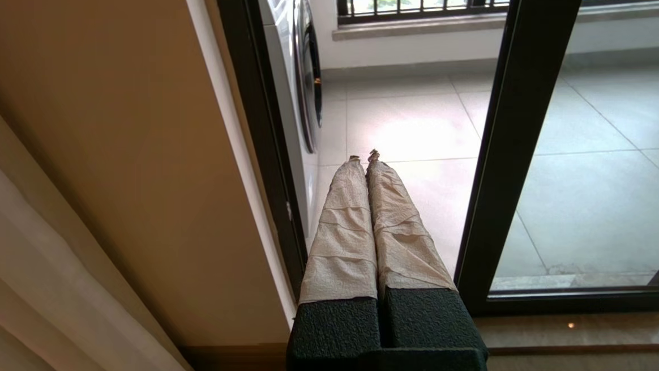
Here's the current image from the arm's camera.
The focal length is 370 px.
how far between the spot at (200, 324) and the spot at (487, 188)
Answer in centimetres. 67.1 centimetres
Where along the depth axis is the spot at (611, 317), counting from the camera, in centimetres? 95.1 centimetres
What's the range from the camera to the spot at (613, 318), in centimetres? 94.7 centimetres
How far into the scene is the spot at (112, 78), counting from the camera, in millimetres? 435 millimetres
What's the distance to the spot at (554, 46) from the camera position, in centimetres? 52.0 centimetres
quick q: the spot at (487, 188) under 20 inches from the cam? no
